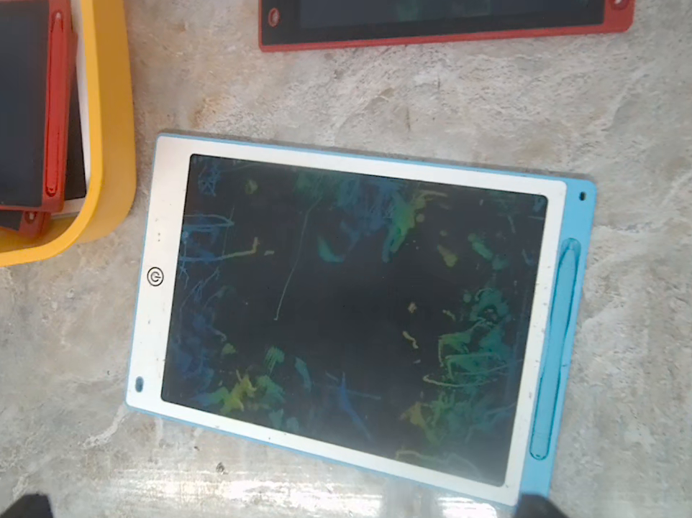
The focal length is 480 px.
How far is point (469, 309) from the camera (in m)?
0.297
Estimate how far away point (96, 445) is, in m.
0.373
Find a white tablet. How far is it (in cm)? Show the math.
Pixel: (344, 304)
Edges: (140, 280), (544, 343)
Size in pixels = √((544 − 140)² + (343 − 280)²) = 409 px
Physical size ≈ 27.1 cm
Distance from the camera = focal length × physical size / size in pixels = 480 × 27.1 / 409 = 31.8 cm
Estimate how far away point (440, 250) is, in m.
0.300
